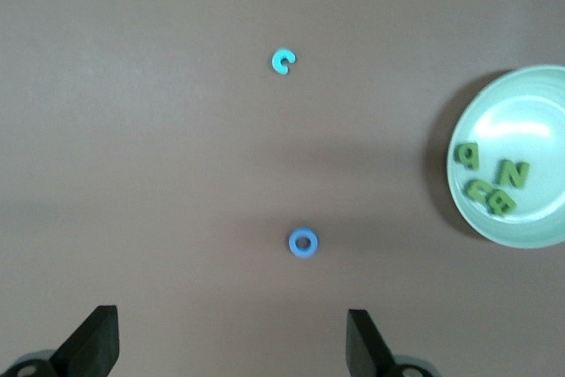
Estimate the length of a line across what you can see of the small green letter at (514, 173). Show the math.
Physical size ≈ 3.0 cm
Edge pixels: (499, 172), (525, 175)
Size in the image = √((525 - 499)² + (175 - 172)²) = 26 px
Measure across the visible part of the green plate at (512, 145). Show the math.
Physical size ≈ 19.0 cm
Edge pixels: (511, 72), (511, 246)
Size in the image = 246 - 72 = 174 px
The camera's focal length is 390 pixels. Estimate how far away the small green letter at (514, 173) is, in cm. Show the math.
Distance from the camera = focal length · physical size / size in the image = 390 · 3.0 / 26 = 45.0 cm
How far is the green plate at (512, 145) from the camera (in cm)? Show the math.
Distance from the camera = focal length · physical size / size in the image = 390 · 19.0 / 174 = 42.6 cm
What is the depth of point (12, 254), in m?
0.447
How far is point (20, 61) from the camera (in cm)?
41.5
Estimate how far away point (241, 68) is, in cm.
42.2
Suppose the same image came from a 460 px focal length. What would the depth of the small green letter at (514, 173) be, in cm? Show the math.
Distance from the camera = focal length · physical size / size in the image = 460 · 3.0 / 26 = 53.1 cm
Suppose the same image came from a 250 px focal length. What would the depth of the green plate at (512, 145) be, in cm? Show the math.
Distance from the camera = focal length · physical size / size in the image = 250 · 19.0 / 174 = 27.3 cm
